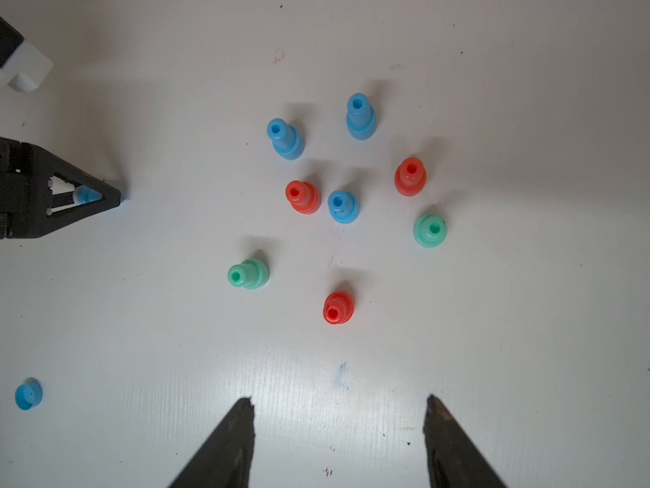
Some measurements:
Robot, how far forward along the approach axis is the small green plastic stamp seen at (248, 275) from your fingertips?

roughly 15.1 cm

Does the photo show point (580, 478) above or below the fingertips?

below

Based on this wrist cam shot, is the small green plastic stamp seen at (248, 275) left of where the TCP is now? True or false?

true

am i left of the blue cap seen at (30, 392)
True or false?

false

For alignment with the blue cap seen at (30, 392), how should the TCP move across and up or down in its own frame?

33.0 cm left, 17.5 cm down

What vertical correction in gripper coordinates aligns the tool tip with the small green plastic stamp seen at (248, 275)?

3.9 cm down

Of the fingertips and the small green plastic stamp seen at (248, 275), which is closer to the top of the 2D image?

the small green plastic stamp seen at (248, 275)

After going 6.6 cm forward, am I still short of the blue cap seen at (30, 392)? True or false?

true

